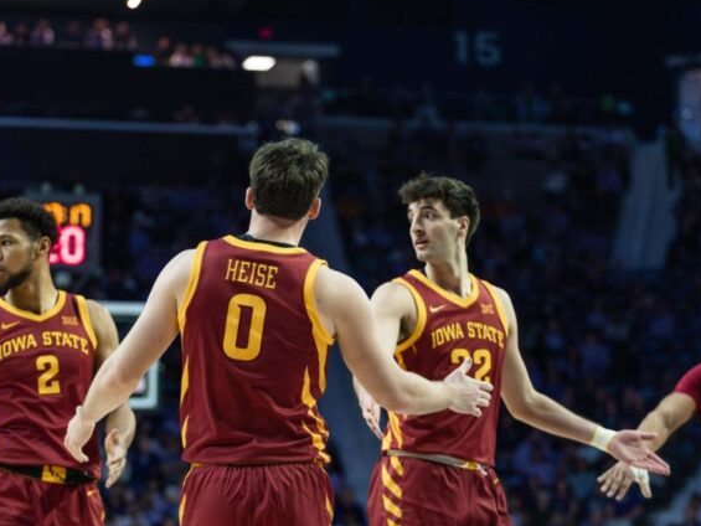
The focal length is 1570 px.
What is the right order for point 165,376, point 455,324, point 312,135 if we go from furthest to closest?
1. point 312,135
2. point 165,376
3. point 455,324

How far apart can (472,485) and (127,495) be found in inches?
467

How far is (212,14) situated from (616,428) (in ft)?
50.8

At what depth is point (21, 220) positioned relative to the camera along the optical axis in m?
7.53

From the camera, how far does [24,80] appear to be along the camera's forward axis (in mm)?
32077

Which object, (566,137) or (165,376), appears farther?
(566,137)

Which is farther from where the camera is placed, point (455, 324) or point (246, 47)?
point (246, 47)

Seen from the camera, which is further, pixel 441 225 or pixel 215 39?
pixel 215 39

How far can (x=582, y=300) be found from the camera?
84.7ft

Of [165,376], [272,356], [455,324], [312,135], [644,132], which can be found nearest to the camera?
[272,356]

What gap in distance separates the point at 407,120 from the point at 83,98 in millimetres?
6770

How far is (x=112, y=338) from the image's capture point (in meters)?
7.60

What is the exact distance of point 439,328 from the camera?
24.1 feet

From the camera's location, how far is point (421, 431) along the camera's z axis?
23.9 feet

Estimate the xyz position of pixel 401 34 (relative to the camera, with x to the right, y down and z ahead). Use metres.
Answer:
(1.14, -5.13, 35.42)

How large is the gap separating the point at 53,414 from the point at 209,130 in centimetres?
2322

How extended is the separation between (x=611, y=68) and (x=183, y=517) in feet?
104

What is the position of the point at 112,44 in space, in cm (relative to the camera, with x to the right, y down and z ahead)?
(-498, -458, 3277)

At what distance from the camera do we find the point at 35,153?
97.3 ft

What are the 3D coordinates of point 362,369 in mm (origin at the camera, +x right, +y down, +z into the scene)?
(46, 394, 5851)

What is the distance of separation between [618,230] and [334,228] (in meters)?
5.99

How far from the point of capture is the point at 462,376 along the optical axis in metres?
5.99

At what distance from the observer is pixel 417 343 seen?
737cm
